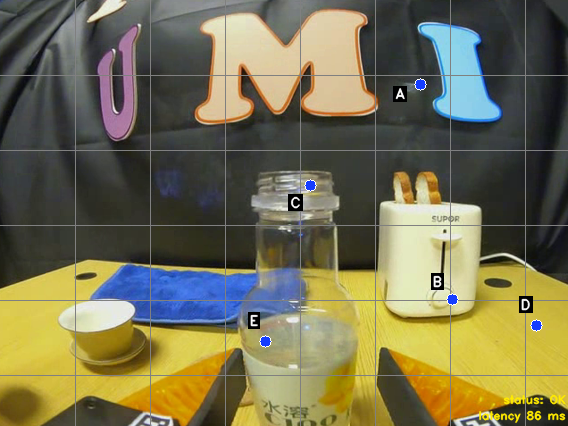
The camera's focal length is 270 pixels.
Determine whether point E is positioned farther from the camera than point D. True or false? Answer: false
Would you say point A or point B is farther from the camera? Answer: point A
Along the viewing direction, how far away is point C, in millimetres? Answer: 115 mm
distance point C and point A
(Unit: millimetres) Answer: 498 mm
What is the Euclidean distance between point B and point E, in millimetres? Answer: 310 mm
